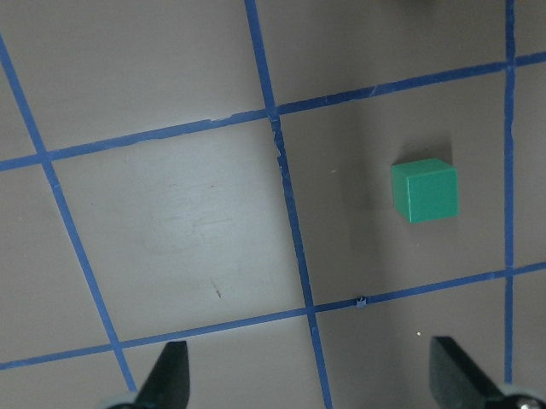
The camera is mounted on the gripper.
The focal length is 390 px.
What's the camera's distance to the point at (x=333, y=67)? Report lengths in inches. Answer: 15.3
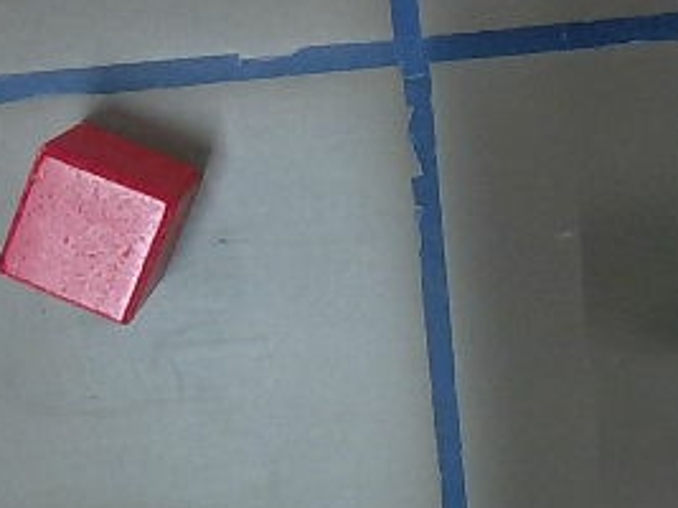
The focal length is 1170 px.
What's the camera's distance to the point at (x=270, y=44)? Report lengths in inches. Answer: 16.9
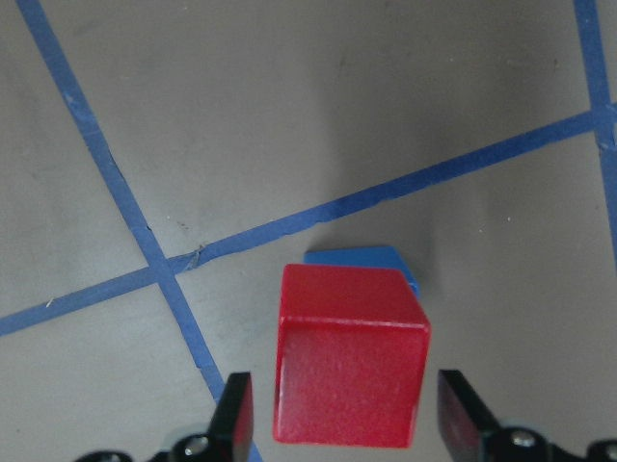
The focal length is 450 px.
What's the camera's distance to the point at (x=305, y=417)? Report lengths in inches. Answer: 5.9
